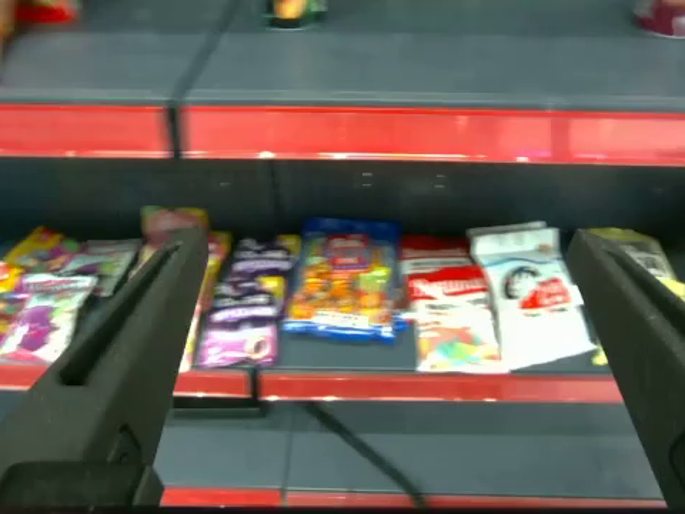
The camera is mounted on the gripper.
For the spot at (244, 411) versus the spot at (386, 66), the deeper object is the spot at (244, 411).
The camera sees the spot at (67, 403) at a depth of 3.0 in.
The range from the camera to the spot at (283, 74) is 15.6 in.
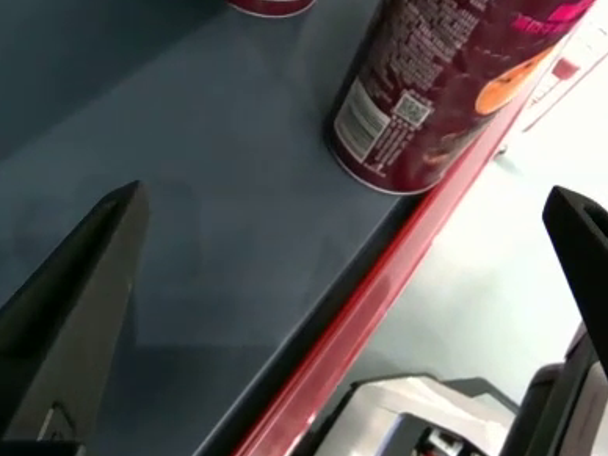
For the spot at (157, 336) versus the spot at (607, 157), the deeper object is the spot at (607, 157).
The camera sees the spot at (79, 238) at a depth of 3.9 in.
The range from the camera to the spot at (483, 293) is 54.0 in.
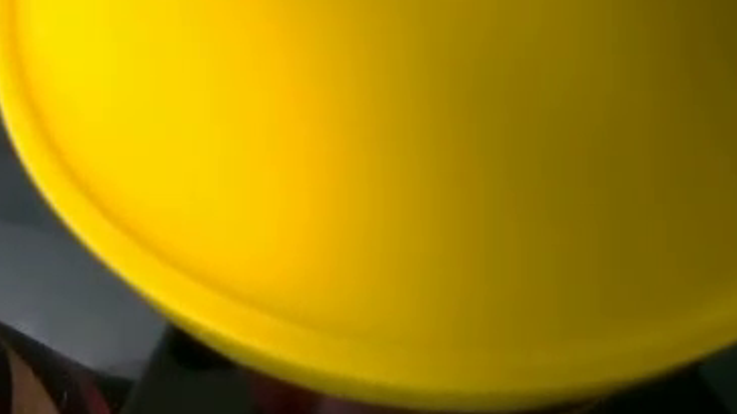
For the spot at (75, 318) versus the spot at (99, 404), the deeper object is the spot at (75, 318).
The camera sees the spot at (43, 275) at a depth of 9.8 in.
The range from the camera to the spot at (85, 388) is 7.8 in.
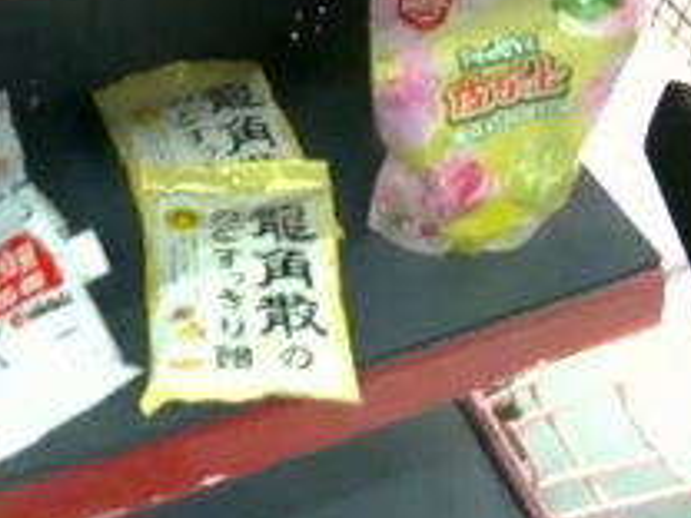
For the spot at (300, 466) versus the spot at (317, 420), the deeper object is the spot at (300, 466).
The camera sees the spot at (686, 28) at a depth of 32.7 in.
The range from the camera to the spot at (297, 41) is 34.2 in.
